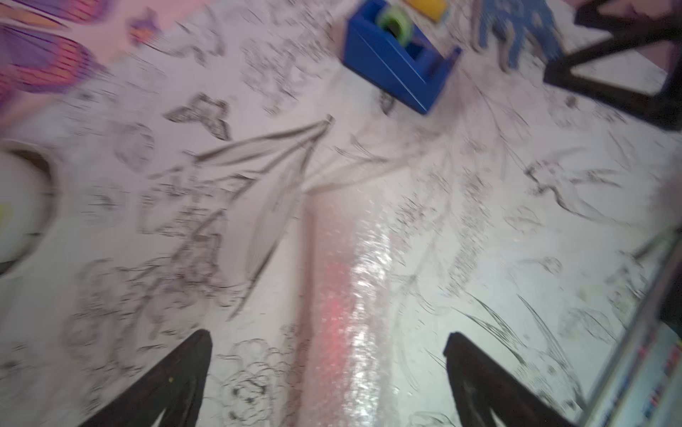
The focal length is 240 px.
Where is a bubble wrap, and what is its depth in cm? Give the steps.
Position in the image: (361, 227)
Endpoints: (310, 307), (387, 309)
Apparent size = sqrt((387 - 310)^2 + (309 - 307)^2) = 77 px
Actual size ≈ 8.8 cm
Depth = focal length * actual size / apparent size = 240 * 8.8 / 77 = 27.4 cm
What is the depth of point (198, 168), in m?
0.311
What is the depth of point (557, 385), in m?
0.263
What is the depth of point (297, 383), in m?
0.252
